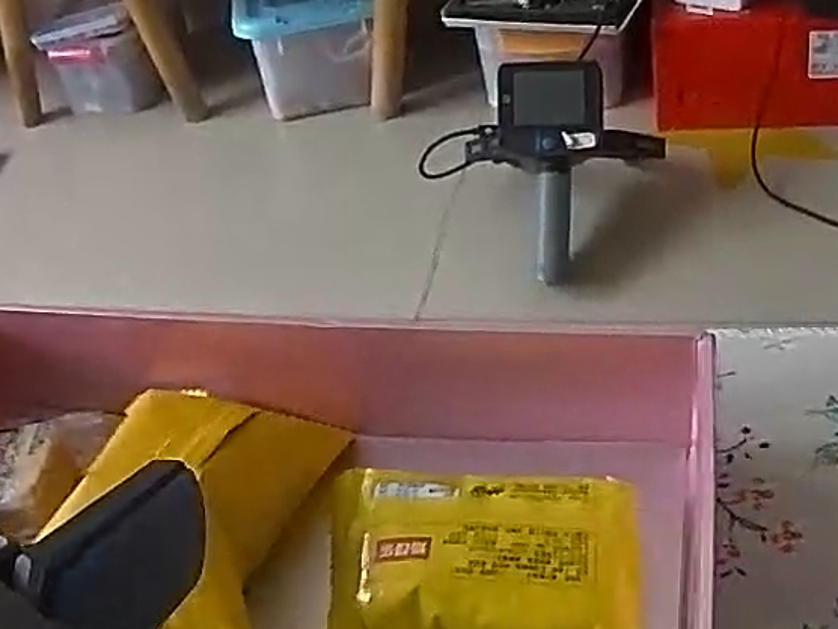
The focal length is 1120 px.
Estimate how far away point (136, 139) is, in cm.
118.0
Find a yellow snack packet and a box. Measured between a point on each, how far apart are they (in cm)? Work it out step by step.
Yellow snack packet: at (481, 564), depth ≈ 27.2 cm
Box: at (724, 67), depth ≈ 105.6 cm
Offset across the image ≈ 29.2 cm
Depth offset = 105.6 - 27.2 = 78.4 cm
Total distance = √(offset across the image² + depth offset²) = √(29.2² + 78.4²) = 83.7 cm
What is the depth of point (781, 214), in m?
0.980
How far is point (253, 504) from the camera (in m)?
0.284
